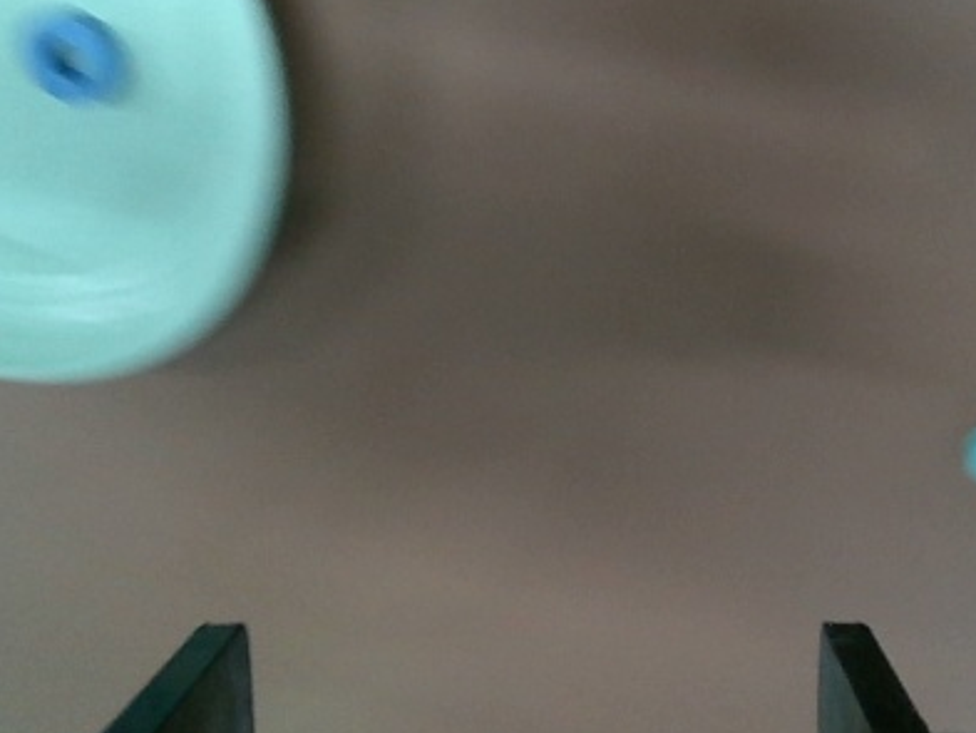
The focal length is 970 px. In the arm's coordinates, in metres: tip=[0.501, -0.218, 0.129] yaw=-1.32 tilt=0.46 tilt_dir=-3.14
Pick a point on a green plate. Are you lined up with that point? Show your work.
Green plate: at (13, 232)
Spot straight below the gripper: (617, 257)
Offset right in the image ≈ -0.184 m
Offset up in the image ≈ 0.003 m
Image right, in the arm's axes = (cos(yaw), sin(yaw)) = (cos(-1.32), sin(-1.32)) = (0.248, -0.969)
Image up, in the arm's axes = (-sin(yaw), cos(yaw)) = (0.969, 0.248)
Move = offset right · image right + offset up · image up = -0.184 · (0.248, -0.969) + 0.003 · (0.969, 0.248) = (-0.043, 0.179) m
Target = tip + move = (0.501, -0.218) + (-0.043, 0.179) = (0.458, -0.039) m
Length of the move = √((-0.043)² + 0.179²) = 0.184 m
Lined up (within 0.02 m)? 0.184 ≥ 0.02, so no
